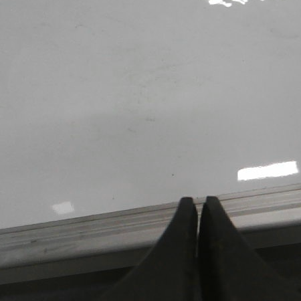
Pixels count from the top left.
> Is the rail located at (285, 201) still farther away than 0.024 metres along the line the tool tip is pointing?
yes
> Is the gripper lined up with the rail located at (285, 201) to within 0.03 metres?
no
